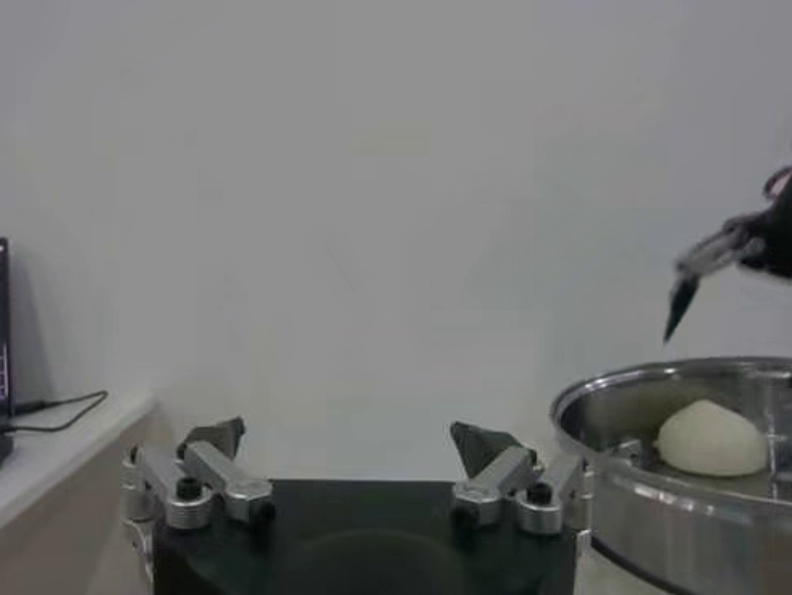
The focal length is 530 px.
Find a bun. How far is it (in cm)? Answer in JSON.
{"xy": [710, 438], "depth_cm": 46.3}
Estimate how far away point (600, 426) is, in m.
0.52
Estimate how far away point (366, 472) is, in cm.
73.1
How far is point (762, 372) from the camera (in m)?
0.50
